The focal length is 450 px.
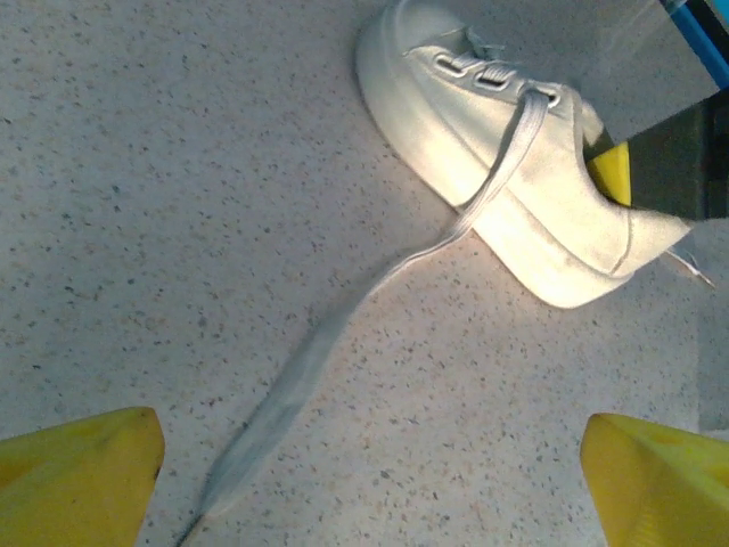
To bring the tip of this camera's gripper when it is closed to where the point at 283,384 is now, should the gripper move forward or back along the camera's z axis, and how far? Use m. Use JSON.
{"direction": "forward", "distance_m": 0.128}

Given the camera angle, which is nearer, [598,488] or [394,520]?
[598,488]

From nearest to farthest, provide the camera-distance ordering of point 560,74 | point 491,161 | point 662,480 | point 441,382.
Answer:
1. point 662,480
2. point 441,382
3. point 491,161
4. point 560,74

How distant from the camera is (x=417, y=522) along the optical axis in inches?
8.55

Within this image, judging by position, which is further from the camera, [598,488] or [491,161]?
[491,161]

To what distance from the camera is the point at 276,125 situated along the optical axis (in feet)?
0.92

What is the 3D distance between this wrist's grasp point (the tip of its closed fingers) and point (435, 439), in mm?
159

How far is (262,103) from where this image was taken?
0.931ft

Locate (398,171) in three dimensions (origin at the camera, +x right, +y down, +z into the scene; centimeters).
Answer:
(2.3, -6.9, 30.2)

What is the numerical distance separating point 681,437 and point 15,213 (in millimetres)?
262

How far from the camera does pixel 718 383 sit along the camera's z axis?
33.4 cm

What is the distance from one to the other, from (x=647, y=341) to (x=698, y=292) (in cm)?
9.2

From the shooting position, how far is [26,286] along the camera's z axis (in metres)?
0.20

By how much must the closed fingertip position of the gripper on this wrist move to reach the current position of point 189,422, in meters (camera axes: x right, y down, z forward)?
(-0.080, 0.033, 0.106)

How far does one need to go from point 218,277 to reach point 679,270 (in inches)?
14.58

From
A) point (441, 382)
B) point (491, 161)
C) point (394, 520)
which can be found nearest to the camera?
point (394, 520)

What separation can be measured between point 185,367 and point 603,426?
0.18 m

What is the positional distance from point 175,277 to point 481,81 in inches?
8.44

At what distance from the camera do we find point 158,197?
0.23 m

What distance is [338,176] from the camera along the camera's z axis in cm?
28.3

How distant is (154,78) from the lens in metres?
0.26

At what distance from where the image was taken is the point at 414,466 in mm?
228

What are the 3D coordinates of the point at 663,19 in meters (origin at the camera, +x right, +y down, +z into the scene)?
(0.385, -0.325, 0.565)

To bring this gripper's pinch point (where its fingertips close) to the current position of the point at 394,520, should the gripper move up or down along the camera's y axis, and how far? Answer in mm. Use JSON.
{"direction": "down", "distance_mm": 86}

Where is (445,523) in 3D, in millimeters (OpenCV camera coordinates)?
(41, 126, 222)

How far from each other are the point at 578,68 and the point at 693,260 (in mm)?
215

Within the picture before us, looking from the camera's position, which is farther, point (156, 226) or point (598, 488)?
point (156, 226)
